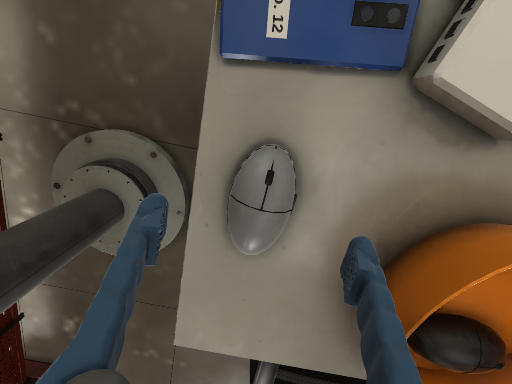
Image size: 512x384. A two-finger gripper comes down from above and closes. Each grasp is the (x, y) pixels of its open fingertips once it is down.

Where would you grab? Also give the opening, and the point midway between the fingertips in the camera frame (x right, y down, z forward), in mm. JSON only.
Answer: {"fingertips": [[218, 195], [304, 206]], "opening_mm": 82, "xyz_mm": [6, 9, 235]}

